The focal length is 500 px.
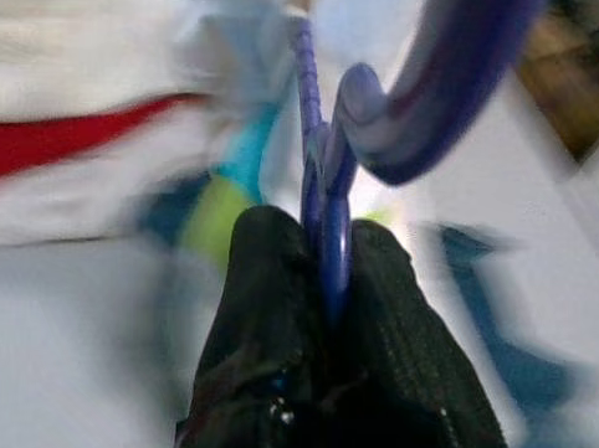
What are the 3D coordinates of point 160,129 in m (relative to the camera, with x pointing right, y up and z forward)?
(-0.077, 0.053, 0.274)

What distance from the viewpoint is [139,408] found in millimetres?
254

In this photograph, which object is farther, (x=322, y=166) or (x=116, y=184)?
(x=116, y=184)

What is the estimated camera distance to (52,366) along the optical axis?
9.42 inches

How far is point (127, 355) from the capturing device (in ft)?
0.853

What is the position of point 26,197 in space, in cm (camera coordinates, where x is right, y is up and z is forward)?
(-13.5, 1.3, 24.1)

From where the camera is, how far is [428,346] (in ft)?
0.208

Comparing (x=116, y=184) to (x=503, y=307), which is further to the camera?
(x=503, y=307)

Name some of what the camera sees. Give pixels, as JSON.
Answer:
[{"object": "purple hanger", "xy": [464, 41]}]

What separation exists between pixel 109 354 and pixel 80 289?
0.120ft

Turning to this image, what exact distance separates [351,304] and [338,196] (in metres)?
0.016

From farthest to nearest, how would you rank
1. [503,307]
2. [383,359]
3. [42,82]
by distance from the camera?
[503,307] > [42,82] > [383,359]

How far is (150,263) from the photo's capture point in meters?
0.281

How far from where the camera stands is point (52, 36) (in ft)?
0.737

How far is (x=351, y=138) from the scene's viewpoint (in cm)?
6.1

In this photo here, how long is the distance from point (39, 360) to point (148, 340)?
54mm

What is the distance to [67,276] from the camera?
256mm

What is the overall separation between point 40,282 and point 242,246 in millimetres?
214
